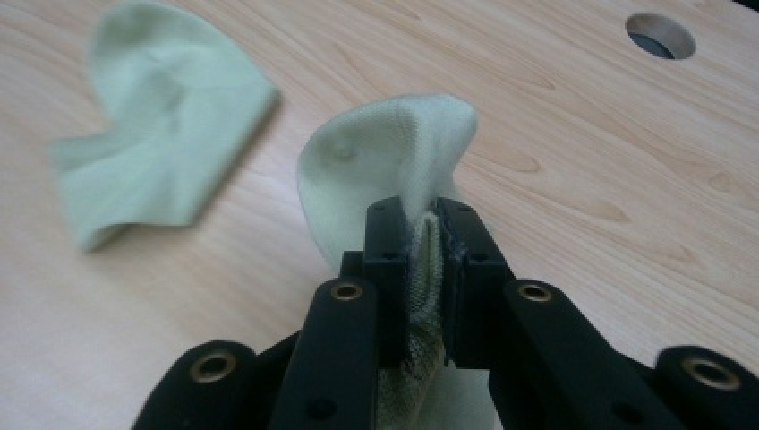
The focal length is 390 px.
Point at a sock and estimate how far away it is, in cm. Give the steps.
Pixel: (185, 94)
Opposite edges: (74, 232), (211, 26)
Apparent size = sqrt((211 - 74)**2 + (232 - 26)**2) = 247 px
Physical size ~ 12.9 cm
Depth = focal length * physical size / apparent size = 390 * 12.9 / 247 = 20.4 cm
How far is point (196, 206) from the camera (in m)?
0.17
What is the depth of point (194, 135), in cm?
18.2
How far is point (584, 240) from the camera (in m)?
0.19
